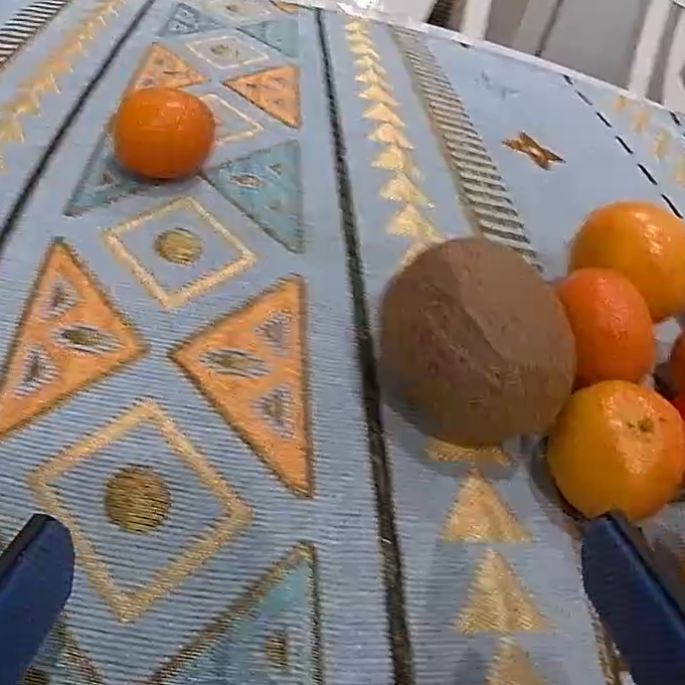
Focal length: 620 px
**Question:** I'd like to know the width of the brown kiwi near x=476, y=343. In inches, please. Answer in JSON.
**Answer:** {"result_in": 2.2}

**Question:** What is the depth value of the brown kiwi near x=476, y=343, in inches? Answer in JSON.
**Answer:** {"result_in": 6.2}

